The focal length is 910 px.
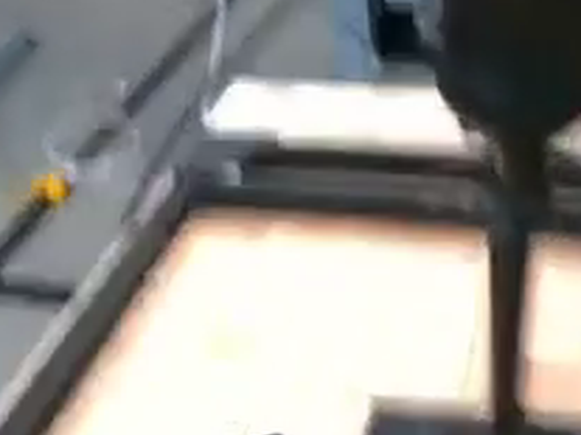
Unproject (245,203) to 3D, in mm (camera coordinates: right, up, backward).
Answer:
(-30, 8, -669)

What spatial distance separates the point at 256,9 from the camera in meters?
3.054

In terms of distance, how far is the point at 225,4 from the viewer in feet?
10.304

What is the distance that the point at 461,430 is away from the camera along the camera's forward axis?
0.277 metres

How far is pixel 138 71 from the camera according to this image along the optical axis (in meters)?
2.940

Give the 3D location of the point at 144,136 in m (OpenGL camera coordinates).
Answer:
(-0.390, 0.215, -2.612)

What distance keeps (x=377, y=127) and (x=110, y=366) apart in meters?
0.288

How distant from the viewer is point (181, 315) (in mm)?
588

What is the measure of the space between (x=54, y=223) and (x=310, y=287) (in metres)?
1.819

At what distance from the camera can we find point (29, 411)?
1.702 feet

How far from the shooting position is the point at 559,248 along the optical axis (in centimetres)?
58.5

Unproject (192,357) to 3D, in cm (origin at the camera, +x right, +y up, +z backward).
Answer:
(-5.8, -8.6, -55.4)

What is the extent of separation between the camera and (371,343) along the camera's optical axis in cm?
53.9

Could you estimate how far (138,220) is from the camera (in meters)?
0.655
